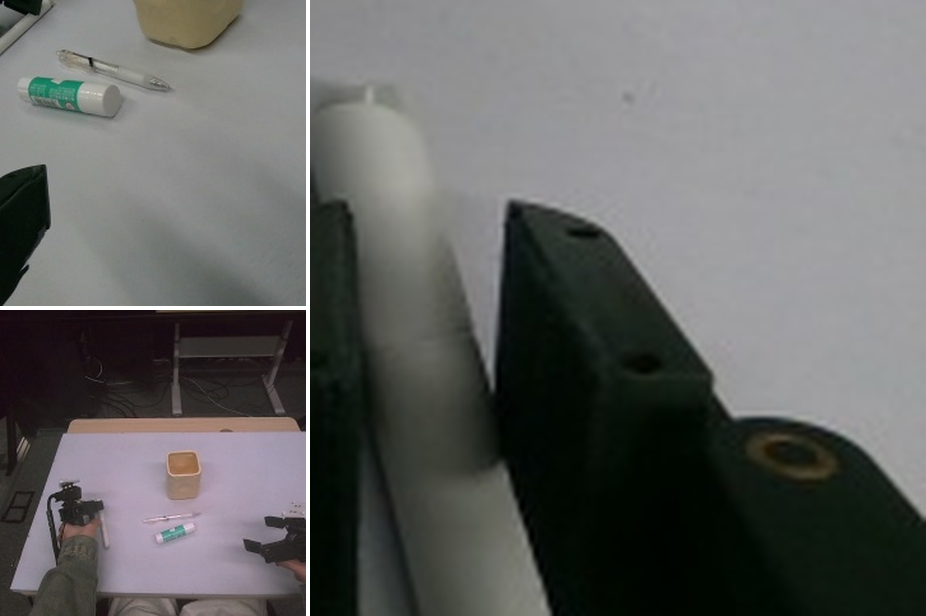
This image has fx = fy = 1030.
d(the point at (743, 163), the white marker pen located at (402, 215))	7.2 centimeters
the white marker pen located at (402, 215) z-depth	9.7 centimeters
further back: the point at (743, 163) or the point at (876, 542)	The point at (743, 163)
the point at (767, 277) depth estimate	15.5 centimeters
